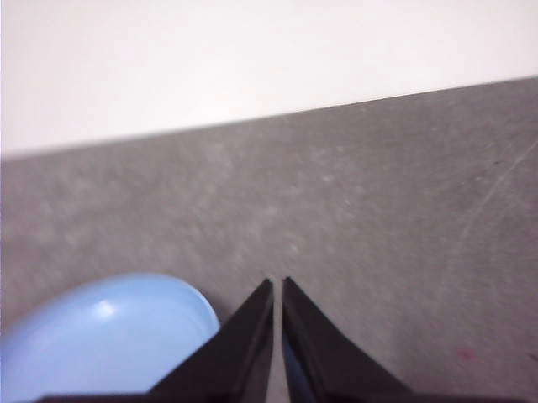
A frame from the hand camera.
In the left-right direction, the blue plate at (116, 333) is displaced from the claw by 13.2 cm left.
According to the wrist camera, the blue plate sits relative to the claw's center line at 14.4 cm down.
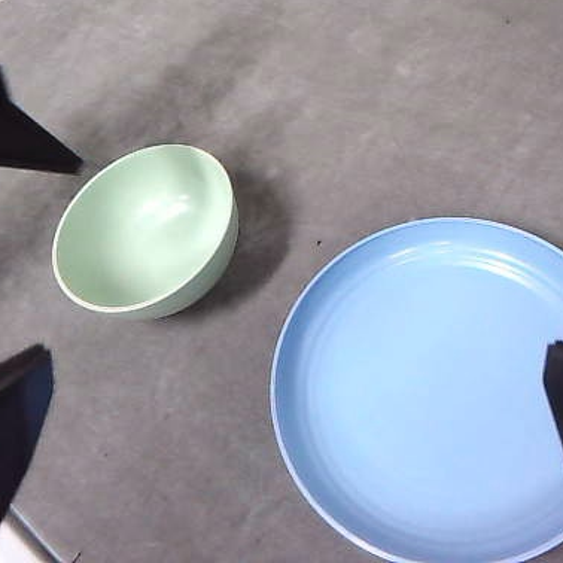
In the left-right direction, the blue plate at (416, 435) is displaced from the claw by 6.6 cm right.
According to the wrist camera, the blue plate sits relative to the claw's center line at 18.6 cm down.
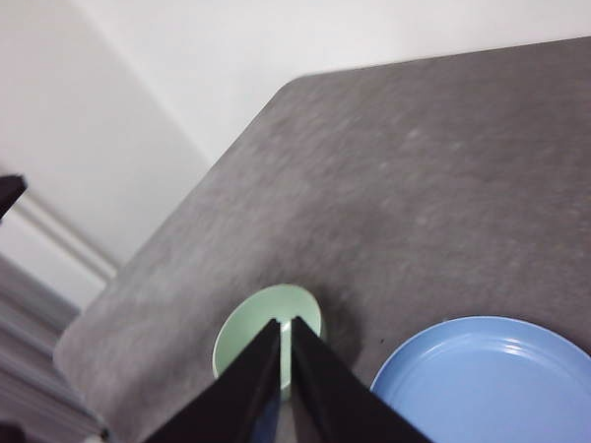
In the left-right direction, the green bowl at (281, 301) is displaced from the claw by 0.3 cm left.
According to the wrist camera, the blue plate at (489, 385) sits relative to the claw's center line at 19.8 cm down.
